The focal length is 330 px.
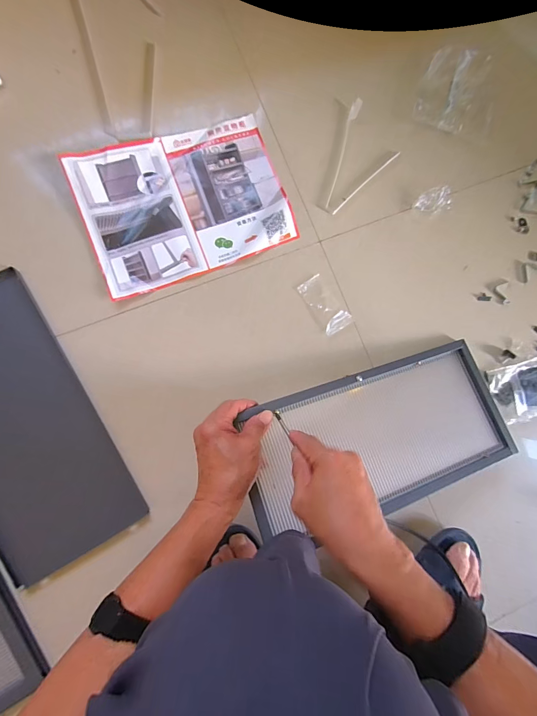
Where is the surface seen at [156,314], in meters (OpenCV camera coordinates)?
(-0.156, -0.060, 0.457)

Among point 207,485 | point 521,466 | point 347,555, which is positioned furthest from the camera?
point 521,466

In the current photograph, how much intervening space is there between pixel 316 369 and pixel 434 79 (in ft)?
1.595

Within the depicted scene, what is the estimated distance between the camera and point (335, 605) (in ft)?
0.427

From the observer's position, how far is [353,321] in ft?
1.577

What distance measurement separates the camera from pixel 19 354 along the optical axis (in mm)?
450

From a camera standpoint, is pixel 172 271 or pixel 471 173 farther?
pixel 471 173

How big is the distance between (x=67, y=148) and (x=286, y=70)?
13.70 inches

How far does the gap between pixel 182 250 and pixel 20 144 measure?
244mm

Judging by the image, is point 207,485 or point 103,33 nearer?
point 207,485

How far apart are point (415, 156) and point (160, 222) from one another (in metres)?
0.400

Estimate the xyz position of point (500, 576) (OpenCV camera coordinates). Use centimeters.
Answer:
(34.0, 32.0, 48.2)

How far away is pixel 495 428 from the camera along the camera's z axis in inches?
18.06

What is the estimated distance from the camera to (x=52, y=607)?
40.8 cm

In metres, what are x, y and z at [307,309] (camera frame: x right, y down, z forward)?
(0.056, -0.070, 0.476)

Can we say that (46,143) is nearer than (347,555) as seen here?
No

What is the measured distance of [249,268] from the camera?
47.4 centimetres

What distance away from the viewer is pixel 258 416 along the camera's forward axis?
1.295 ft

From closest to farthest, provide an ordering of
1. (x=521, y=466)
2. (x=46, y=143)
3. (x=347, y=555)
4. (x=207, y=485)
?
1. (x=347, y=555)
2. (x=207, y=485)
3. (x=46, y=143)
4. (x=521, y=466)

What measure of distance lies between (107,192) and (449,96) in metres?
0.527

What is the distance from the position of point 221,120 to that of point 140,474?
0.520 meters

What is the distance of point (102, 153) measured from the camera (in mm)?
450

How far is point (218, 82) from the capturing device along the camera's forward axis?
0.496 m
